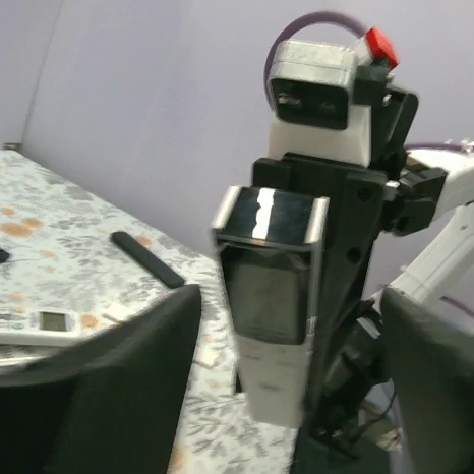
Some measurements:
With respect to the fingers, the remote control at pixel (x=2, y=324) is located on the left.
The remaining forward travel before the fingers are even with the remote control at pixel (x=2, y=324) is 99 mm.
